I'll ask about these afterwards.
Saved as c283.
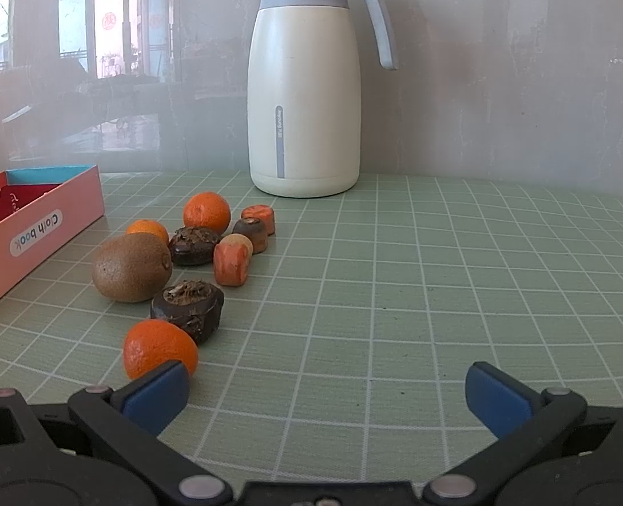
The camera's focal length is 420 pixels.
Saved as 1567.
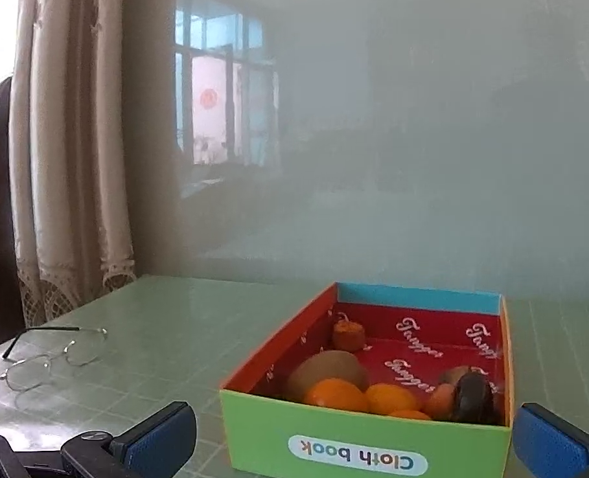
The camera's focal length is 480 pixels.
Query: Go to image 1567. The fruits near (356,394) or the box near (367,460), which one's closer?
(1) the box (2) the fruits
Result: 1
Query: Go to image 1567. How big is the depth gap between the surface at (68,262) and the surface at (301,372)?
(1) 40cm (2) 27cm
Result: 1
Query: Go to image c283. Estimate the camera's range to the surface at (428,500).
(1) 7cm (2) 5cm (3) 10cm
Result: 2
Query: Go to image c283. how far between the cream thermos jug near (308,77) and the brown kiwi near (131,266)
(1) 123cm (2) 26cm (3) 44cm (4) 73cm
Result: 2
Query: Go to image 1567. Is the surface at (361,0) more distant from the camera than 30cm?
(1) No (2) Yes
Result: 2
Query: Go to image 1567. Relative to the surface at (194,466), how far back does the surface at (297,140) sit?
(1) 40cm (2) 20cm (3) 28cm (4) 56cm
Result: 1
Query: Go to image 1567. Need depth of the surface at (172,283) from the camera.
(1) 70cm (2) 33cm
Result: 1
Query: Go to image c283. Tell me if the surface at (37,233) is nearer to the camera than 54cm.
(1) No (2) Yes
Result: 2
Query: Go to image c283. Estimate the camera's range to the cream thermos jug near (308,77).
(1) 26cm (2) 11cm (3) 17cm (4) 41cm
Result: 4
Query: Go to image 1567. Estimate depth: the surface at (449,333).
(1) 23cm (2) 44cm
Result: 2
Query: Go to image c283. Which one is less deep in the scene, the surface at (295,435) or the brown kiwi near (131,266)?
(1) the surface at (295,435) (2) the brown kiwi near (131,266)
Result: 1
